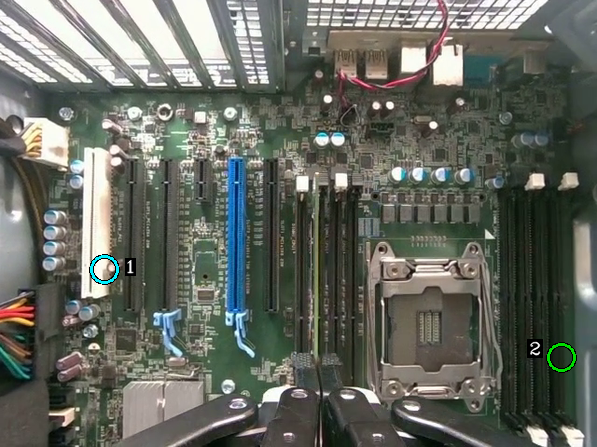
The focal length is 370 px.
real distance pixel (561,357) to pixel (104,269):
281 millimeters
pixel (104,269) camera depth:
215 millimeters
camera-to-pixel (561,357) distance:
223 millimeters
